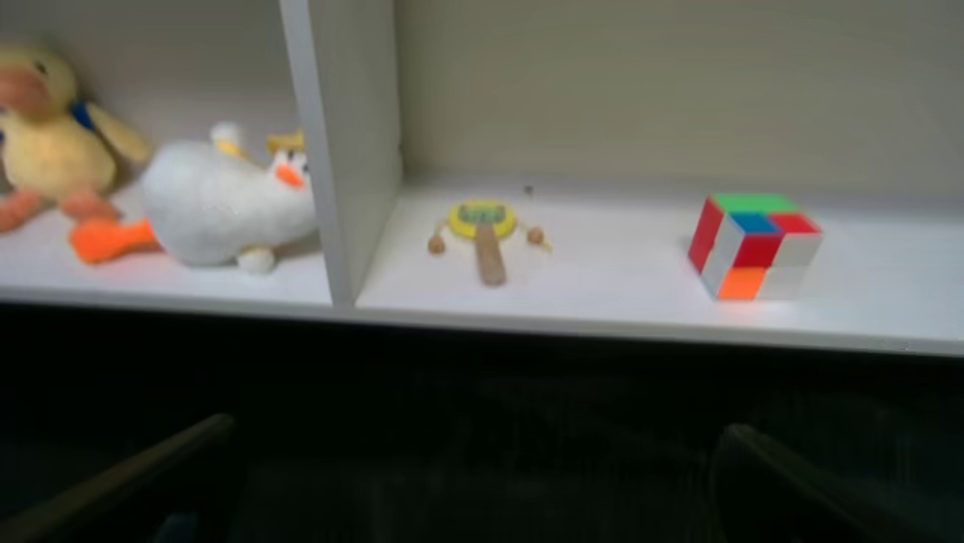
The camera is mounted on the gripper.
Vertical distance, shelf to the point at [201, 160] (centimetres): 7
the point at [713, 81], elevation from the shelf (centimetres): 9
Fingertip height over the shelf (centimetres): 11
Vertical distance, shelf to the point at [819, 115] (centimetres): 7
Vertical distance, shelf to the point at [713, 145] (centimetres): 4
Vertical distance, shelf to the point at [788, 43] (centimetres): 12
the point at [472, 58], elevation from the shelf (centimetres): 10
